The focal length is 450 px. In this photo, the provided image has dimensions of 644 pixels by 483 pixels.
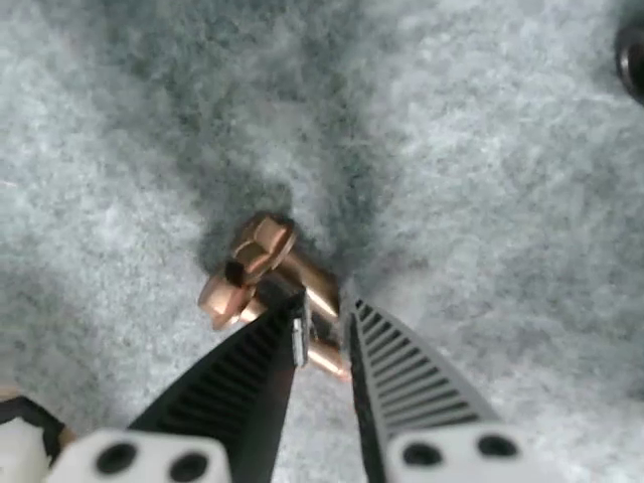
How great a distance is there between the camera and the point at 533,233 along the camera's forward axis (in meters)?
0.123

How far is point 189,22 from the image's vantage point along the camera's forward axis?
10.5 centimetres

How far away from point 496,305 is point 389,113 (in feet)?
0.210

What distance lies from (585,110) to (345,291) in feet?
0.249

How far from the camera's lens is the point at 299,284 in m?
0.127

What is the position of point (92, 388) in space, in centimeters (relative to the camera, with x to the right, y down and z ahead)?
(-7.5, 4.9, 14.9)

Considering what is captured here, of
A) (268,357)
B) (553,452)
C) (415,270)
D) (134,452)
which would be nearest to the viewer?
(134,452)

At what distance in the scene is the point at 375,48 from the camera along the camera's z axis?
0.106 m

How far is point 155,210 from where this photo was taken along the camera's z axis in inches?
4.87

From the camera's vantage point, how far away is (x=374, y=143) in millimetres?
114

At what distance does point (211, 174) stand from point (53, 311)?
0.221 ft

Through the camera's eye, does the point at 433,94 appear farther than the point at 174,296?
No

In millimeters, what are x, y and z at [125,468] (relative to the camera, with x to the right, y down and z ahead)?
(-31, 36, 72)

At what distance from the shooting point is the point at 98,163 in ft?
0.389

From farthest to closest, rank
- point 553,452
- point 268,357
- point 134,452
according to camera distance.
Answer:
point 553,452, point 268,357, point 134,452

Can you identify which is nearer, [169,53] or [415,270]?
[169,53]

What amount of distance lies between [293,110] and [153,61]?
0.035 meters

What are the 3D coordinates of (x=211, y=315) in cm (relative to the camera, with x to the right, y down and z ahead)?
(-3.1, 2.1, 12.9)

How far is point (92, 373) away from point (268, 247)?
7.7 cm

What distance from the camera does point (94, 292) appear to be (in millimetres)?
134

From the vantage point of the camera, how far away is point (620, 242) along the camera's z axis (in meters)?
0.123

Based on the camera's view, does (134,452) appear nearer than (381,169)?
Yes

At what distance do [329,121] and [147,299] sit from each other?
7.5 centimetres
